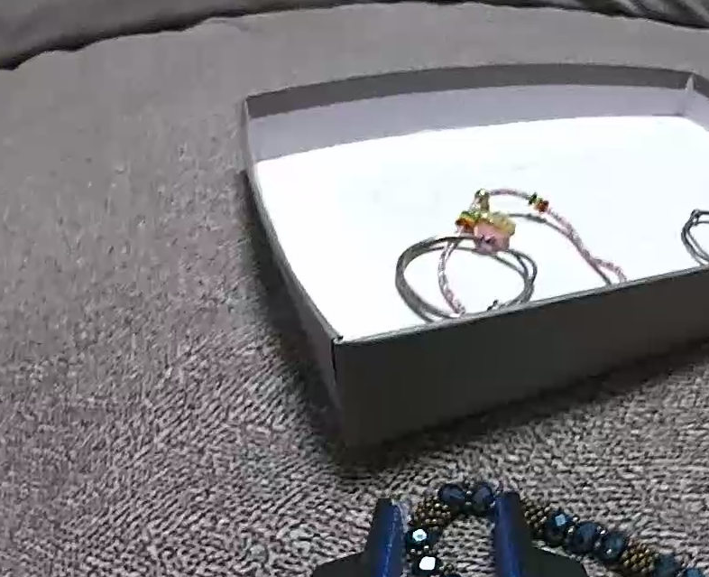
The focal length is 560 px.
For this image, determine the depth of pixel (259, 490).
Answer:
12.8 cm.
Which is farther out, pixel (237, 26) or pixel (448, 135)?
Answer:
Pixel (237, 26).
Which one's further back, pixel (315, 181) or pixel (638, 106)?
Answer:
Pixel (638, 106).
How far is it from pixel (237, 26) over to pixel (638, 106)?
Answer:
44.7 cm.
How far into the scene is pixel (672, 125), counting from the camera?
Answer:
30.9 cm.
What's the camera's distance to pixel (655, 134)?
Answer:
29.5 cm.
